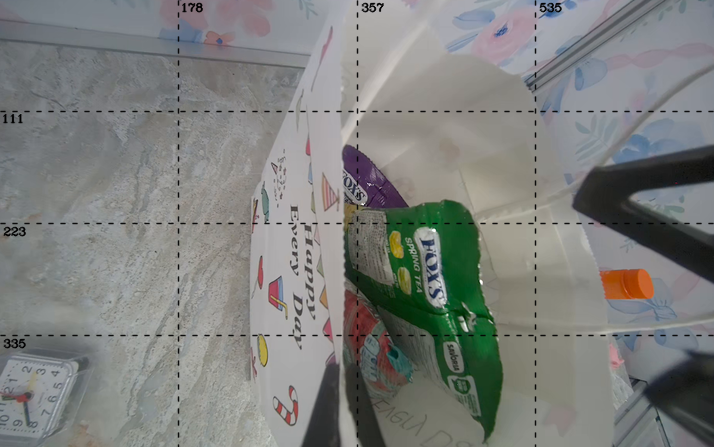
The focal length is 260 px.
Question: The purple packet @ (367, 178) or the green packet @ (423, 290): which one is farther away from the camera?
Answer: purple packet

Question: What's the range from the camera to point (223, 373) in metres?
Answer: 0.284

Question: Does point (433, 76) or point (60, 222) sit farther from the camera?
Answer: point (60, 222)

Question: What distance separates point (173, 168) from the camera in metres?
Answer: 0.306

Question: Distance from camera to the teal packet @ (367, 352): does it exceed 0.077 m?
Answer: yes

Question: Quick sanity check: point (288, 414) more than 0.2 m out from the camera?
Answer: no

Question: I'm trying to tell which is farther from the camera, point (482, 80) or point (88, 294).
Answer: point (88, 294)

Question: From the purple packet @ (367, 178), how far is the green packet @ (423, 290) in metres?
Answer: 0.127

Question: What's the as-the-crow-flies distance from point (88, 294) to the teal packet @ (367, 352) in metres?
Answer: 0.291

